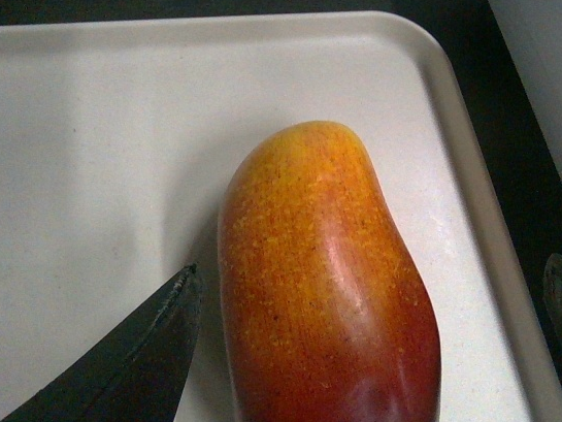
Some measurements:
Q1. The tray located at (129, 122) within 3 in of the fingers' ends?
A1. no

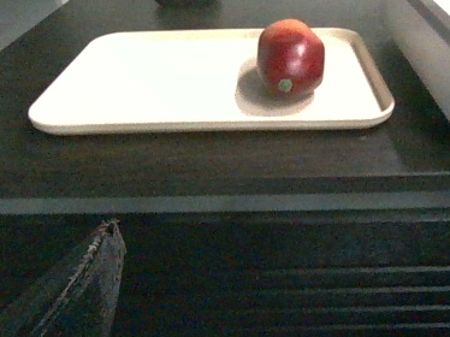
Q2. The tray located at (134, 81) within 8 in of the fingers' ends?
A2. no

